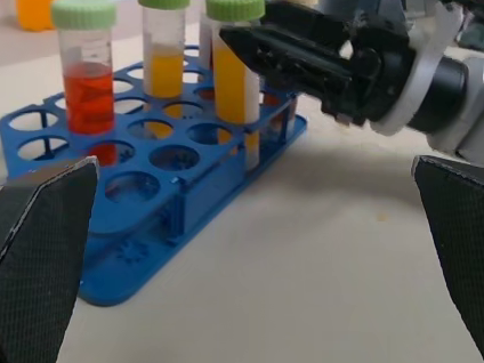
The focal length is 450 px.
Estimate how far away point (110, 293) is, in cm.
21.1
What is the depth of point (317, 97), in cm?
25.5
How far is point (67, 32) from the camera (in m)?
0.23
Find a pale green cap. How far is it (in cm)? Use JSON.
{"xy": [235, 5], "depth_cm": 24.5}
